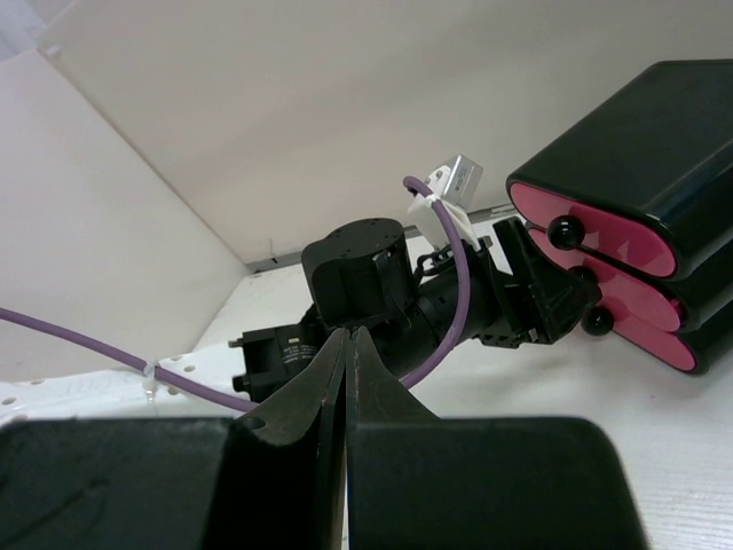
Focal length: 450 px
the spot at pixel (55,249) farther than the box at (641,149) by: 0.413 m
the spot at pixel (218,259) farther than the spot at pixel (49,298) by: 0.282 m
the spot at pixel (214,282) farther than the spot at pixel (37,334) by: 0.290 m
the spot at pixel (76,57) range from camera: 0.801 m
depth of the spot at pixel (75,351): 0.771 m
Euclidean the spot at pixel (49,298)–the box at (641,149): 0.863 m
